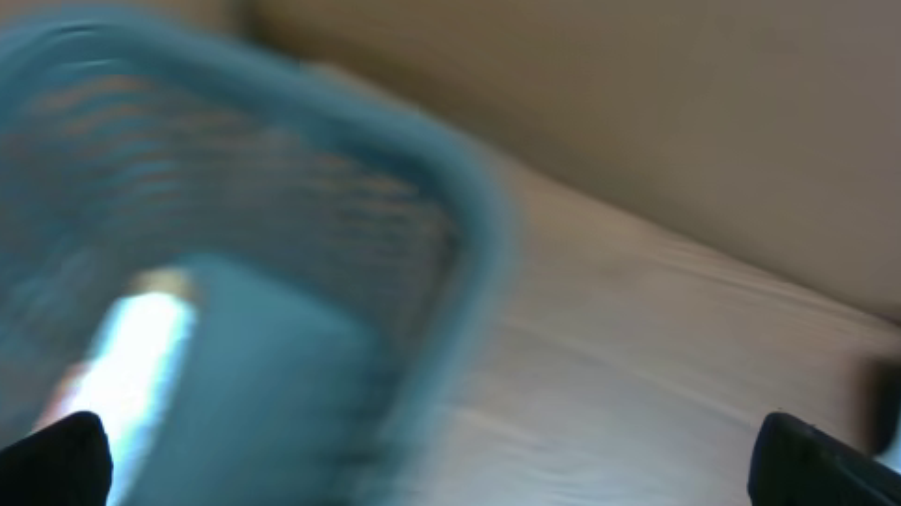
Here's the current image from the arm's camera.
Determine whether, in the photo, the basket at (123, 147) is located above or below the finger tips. In the photo, the basket at (123, 147) is above the finger tips.
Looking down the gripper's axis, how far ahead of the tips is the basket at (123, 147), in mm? 336mm.
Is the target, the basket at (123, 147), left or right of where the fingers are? For the basket at (123, 147), it's left.
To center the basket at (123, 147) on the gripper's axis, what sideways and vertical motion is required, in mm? It's 210mm left and 60mm down in the gripper's frame.
